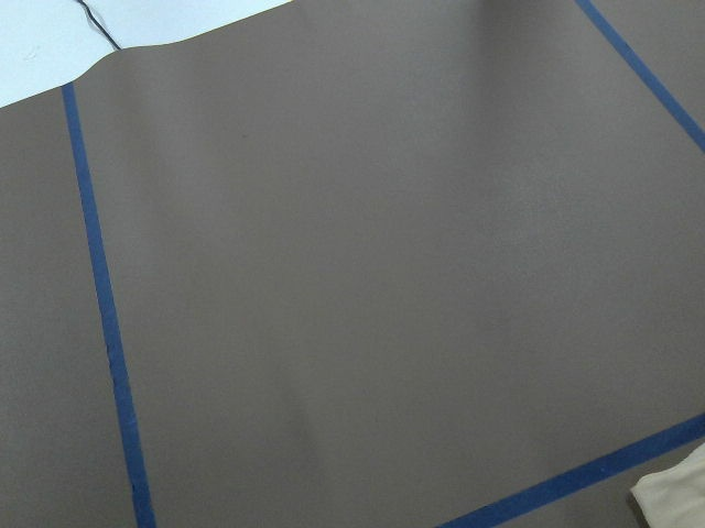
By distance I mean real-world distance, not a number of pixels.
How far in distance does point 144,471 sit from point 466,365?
0.19 metres

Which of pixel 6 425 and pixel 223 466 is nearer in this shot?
pixel 223 466

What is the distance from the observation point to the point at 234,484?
0.28 metres

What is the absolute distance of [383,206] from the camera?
33.9 cm

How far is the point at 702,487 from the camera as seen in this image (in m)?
0.25

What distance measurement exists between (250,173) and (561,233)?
0.690 ft

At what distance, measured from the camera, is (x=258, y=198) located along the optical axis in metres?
0.35

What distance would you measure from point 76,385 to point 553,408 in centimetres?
27.8

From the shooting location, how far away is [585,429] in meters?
0.27

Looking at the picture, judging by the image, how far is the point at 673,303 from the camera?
29.2cm

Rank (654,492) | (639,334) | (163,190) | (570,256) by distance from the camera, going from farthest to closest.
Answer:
(163,190) > (570,256) > (639,334) > (654,492)

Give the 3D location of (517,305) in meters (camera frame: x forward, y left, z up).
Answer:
(0.302, -0.097, -0.023)

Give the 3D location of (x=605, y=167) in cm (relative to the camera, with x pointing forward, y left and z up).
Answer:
(33.2, -16.4, 6.5)

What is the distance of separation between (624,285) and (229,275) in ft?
0.79

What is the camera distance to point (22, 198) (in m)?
0.37

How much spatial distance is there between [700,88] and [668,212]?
4.13 inches

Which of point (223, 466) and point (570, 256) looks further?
point (570, 256)

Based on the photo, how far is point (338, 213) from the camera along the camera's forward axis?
0.34m

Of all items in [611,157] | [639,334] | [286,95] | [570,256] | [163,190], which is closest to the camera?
[639,334]

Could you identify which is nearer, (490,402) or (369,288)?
(490,402)

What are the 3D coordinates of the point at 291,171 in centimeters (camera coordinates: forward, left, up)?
(35.8, 4.3, 6.7)

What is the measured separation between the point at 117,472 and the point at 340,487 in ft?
0.42

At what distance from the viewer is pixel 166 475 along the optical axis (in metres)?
0.28
